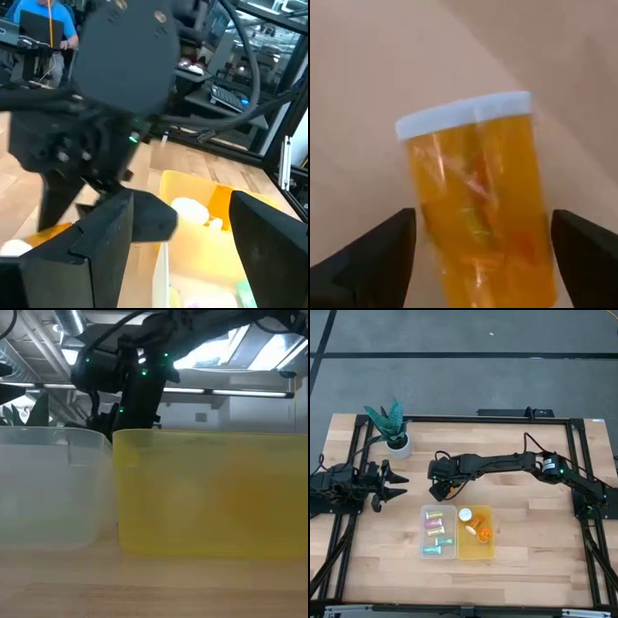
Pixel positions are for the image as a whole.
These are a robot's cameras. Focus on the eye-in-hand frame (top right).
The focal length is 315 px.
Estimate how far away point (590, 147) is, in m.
0.12
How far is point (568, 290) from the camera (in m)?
0.09
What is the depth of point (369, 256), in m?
0.07
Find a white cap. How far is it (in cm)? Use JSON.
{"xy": [461, 112], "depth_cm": 8.9}
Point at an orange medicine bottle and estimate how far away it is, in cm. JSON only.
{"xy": [480, 210], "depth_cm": 9.0}
